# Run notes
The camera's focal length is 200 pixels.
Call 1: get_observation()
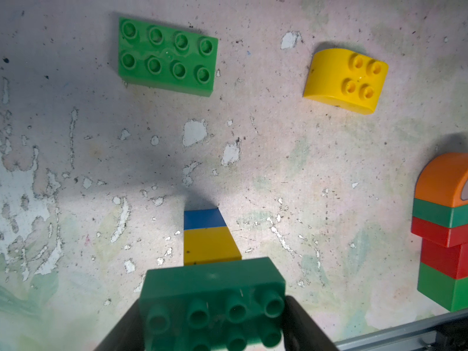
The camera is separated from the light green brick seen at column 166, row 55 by 13.2 cm.
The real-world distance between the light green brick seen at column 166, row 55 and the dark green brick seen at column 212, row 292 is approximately 13.6 cm.
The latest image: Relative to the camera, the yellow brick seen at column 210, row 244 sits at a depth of 11.7 cm.
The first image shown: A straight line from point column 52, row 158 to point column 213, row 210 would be 13.2 cm long.
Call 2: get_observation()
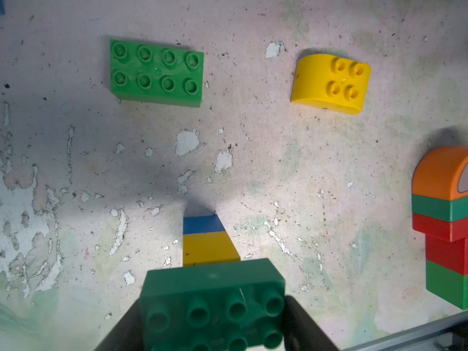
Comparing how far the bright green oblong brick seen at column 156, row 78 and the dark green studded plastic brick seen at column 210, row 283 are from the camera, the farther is the bright green oblong brick.
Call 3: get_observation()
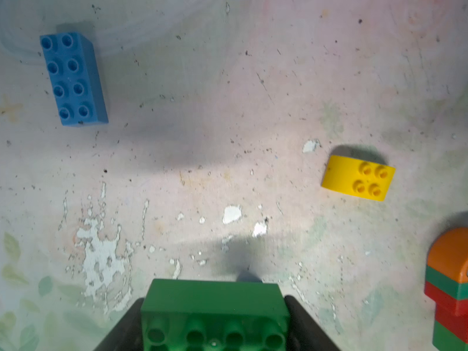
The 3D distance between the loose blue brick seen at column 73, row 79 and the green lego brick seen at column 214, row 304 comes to 19.4 cm.
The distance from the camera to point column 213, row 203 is 20.5 cm.
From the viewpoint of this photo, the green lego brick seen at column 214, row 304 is 7.5 cm away.
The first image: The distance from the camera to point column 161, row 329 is 6.7 cm.
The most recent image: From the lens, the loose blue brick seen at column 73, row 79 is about 15.6 cm away.
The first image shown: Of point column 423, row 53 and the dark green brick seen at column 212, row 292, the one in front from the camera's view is the dark green brick seen at column 212, row 292.
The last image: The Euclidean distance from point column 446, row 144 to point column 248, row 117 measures 20.3 cm.
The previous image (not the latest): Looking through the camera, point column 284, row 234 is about 19.4 cm away.
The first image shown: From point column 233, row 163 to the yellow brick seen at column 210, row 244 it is 7.5 cm.
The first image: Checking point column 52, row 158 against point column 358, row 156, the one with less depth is point column 52, row 158.
